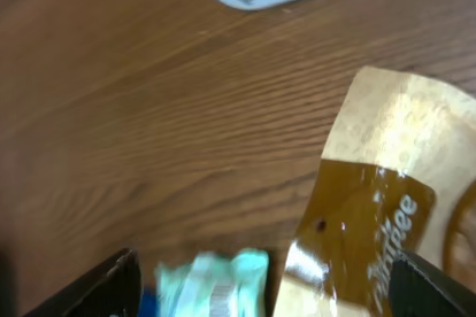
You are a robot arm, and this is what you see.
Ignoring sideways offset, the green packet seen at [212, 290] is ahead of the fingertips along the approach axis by 0.085 m.
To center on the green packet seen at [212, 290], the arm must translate left.
